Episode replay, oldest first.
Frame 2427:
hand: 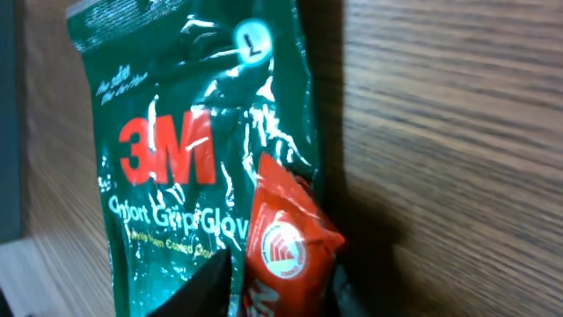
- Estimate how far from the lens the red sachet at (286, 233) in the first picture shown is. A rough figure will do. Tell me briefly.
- Estimated at 8 centimetres.
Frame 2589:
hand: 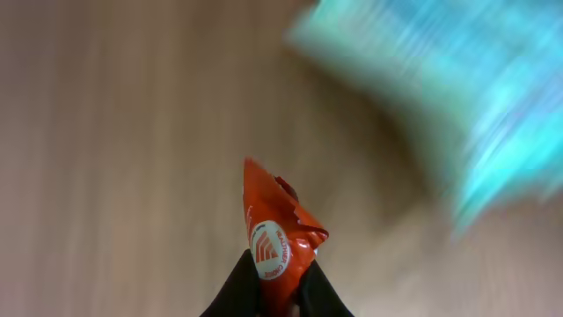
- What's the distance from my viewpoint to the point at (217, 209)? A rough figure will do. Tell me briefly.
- 17 centimetres or so.
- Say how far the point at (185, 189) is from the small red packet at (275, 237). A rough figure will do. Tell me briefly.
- Approximately 11 centimetres.
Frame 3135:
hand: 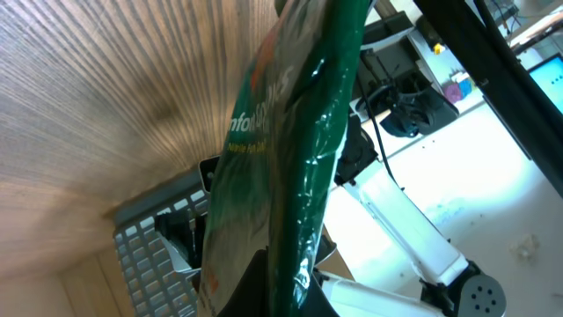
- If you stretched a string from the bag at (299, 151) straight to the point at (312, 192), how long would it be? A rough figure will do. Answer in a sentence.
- I'd say 1 centimetre.
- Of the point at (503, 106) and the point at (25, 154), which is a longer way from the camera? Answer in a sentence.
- The point at (25, 154) is further.
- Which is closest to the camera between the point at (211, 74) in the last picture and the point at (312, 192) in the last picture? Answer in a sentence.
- It looks like the point at (312, 192) in the last picture is nearer.
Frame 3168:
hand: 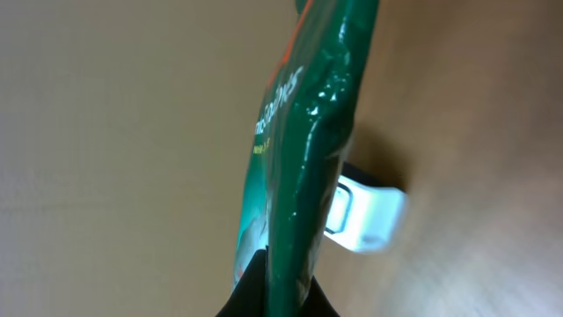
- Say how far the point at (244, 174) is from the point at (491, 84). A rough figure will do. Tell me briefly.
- Around 30 centimetres.
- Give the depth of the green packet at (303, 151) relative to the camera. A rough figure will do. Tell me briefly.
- About 6 centimetres from the camera.
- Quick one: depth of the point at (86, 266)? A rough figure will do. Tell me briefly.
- Somewhere near 35 centimetres.
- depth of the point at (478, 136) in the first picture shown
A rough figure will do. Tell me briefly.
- About 7 centimetres.
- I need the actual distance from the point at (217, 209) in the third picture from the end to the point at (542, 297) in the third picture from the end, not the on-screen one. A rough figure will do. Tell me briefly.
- Looks like 15 centimetres.
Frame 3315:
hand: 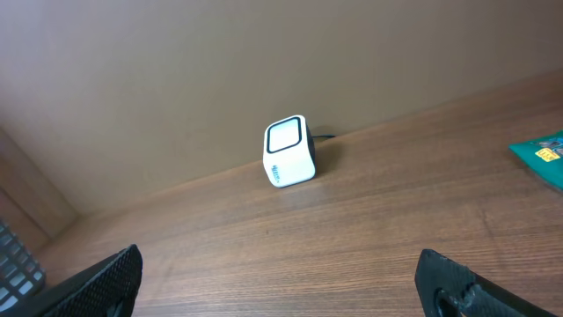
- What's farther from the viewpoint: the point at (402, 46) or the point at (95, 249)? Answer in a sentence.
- The farther one is the point at (95, 249).
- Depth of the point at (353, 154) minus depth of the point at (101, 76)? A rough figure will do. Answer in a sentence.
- I'd say -14 centimetres.
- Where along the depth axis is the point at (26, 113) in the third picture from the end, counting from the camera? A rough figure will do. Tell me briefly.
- Maybe 22 centimetres.
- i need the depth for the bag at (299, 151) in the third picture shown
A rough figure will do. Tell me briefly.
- 6 centimetres or so.
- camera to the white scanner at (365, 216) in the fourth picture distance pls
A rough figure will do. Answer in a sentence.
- It's 33 centimetres away.
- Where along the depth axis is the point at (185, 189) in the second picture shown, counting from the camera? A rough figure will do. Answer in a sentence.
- I'd estimate 18 centimetres.
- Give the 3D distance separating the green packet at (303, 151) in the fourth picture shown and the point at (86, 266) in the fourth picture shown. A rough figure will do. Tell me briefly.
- Close to 40 centimetres.
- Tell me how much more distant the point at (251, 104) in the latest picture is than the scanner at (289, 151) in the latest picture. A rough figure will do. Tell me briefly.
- 12 centimetres farther.
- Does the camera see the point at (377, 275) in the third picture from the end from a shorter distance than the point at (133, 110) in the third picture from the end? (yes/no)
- no
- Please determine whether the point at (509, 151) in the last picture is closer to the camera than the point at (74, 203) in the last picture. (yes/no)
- yes
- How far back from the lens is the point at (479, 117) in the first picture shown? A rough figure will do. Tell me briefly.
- Roughly 7 centimetres from the viewpoint.
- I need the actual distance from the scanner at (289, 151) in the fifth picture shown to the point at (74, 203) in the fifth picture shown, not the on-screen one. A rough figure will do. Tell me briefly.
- About 82 centimetres, straight-line.
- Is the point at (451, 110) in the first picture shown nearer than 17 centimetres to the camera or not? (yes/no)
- yes
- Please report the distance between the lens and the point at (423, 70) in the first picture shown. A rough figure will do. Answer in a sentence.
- It's about 8 centimetres away.
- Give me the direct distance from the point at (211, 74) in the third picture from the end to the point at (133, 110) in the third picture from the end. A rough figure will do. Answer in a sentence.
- My estimate is 9 centimetres.
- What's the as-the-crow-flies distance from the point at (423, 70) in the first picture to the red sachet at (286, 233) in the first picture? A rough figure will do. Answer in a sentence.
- The distance is about 6 centimetres.
